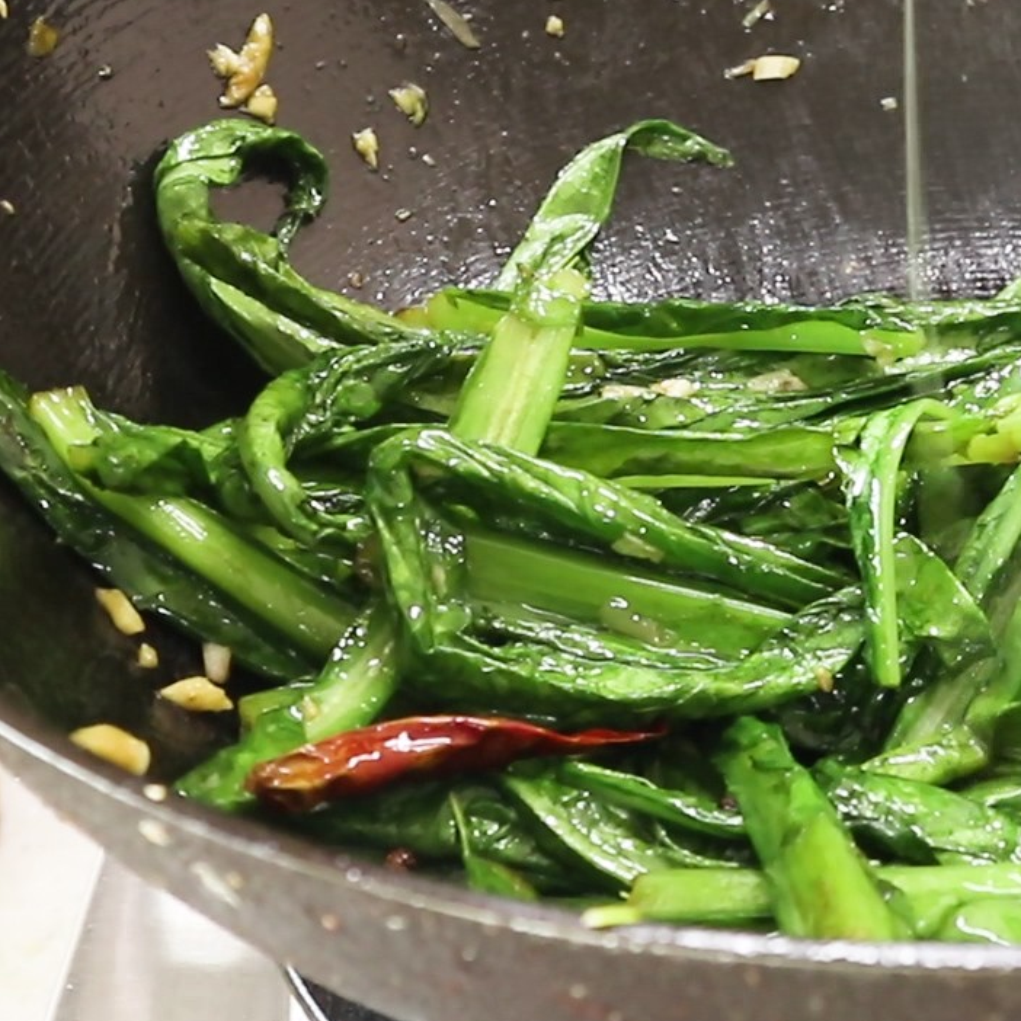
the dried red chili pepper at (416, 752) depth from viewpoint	44.2 cm
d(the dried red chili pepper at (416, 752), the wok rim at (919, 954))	12.5 cm
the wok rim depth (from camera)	34.0 cm
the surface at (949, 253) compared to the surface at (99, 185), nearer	the surface at (99, 185)
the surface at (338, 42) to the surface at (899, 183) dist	11.8 cm
